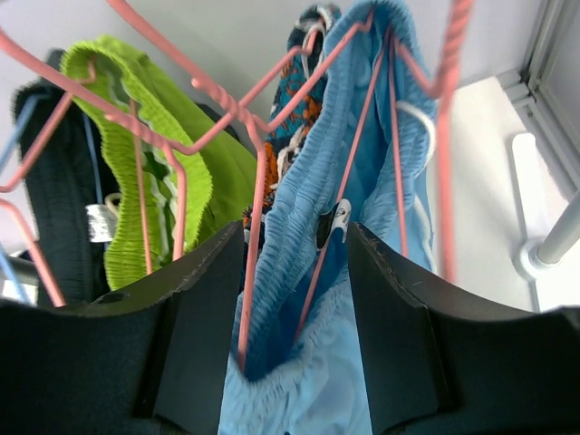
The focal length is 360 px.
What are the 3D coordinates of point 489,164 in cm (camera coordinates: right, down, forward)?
(30.3, -6.8, 53.9)

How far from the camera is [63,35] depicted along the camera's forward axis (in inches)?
15.36

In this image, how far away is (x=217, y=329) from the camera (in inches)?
4.27

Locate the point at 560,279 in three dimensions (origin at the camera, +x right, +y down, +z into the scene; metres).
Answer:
(0.343, 0.092, 0.443)

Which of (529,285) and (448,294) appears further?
(529,285)

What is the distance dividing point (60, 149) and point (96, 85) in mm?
64

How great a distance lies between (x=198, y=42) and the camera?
43.7 centimetres

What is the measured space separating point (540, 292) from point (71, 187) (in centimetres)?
54.1

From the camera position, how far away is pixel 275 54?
46.7 cm

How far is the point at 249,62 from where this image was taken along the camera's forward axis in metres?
0.471

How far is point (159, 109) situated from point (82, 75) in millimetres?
66

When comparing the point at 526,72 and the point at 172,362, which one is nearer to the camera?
the point at 172,362

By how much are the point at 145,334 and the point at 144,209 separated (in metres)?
0.266

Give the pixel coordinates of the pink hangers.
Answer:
(243, 113)

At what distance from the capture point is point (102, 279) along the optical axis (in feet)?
1.002

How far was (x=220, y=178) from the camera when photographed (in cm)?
40.0

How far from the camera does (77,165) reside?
0.313 meters

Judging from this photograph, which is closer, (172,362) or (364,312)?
(172,362)
